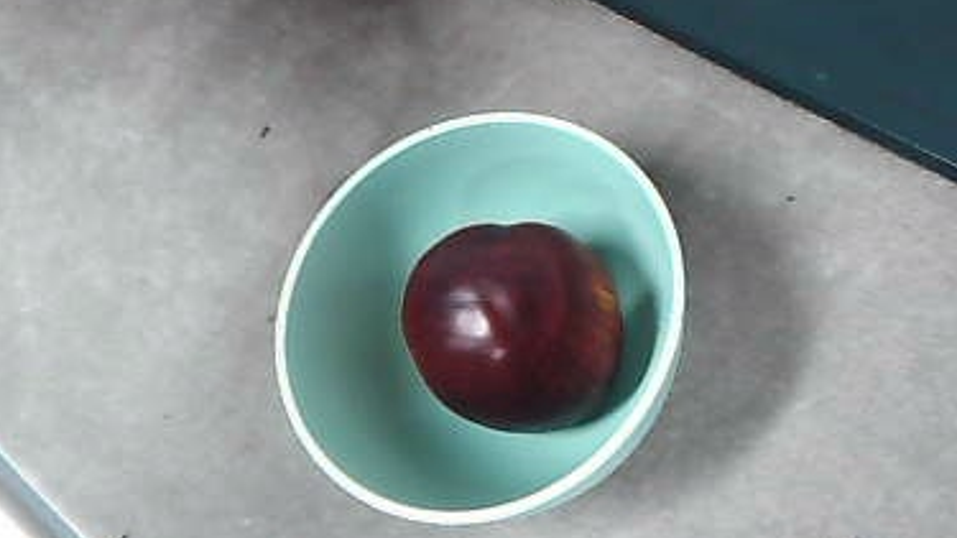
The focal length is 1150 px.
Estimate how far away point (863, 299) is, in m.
0.336
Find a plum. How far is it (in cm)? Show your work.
Location: (514, 325)
Edge pixels: (404, 327), (623, 327)
Size in the image = 623 - 404 = 219 px
Physical size ≈ 6.3 cm
Distance from the camera = focal length × physical size / size in the image = 1150 × 6.3 / 219 = 33.1 cm
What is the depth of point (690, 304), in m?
0.355
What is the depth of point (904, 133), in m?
0.343
